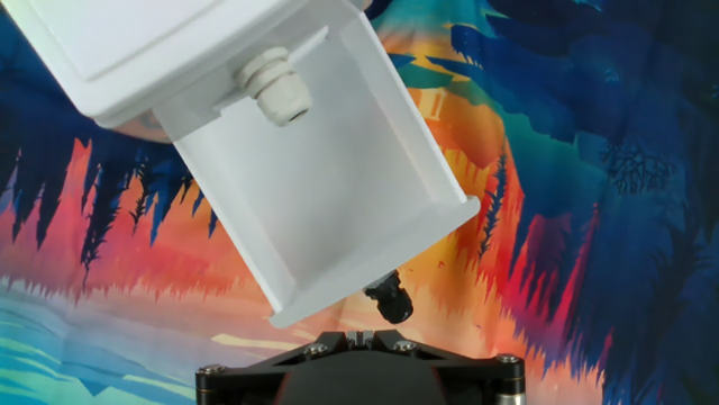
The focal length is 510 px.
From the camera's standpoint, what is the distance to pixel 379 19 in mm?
433

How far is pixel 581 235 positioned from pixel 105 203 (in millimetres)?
409

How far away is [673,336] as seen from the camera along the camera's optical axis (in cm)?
45.4

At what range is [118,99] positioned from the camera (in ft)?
0.761

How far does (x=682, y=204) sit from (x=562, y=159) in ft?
0.381

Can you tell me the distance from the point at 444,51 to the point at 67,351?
0.411 meters

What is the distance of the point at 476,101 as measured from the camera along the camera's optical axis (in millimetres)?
439

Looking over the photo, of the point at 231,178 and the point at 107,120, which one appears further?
the point at 231,178

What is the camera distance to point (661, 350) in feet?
1.489

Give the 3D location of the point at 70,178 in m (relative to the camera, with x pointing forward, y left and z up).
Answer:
(0.427, 0.246, 0.027)

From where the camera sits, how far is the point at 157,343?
0.437m

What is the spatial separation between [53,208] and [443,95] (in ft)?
1.128

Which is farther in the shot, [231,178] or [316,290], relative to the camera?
[231,178]

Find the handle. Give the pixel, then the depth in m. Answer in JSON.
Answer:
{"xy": [391, 298], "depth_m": 0.367}

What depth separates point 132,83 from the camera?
0.759 feet

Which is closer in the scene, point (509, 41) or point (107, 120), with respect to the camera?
point (107, 120)

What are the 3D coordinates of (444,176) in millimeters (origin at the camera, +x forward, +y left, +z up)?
(364, -57, 24)

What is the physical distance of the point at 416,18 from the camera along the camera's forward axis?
0.434 m
